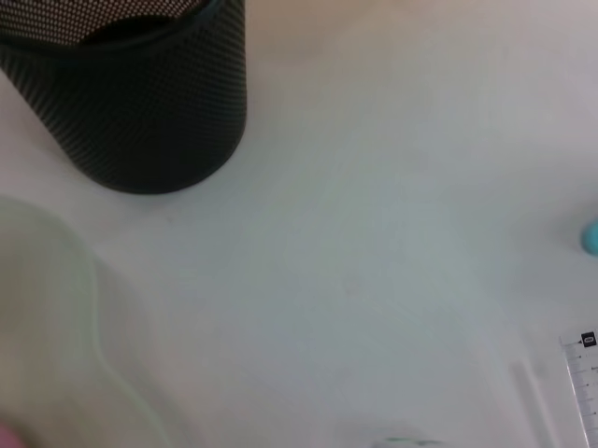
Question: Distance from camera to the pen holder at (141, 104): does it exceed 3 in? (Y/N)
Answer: Y.

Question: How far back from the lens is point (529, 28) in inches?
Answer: It's roughly 10 in from the lens.

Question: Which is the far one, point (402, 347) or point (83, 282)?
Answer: Probably point (402, 347).

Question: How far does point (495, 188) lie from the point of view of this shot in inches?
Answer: 10 in.

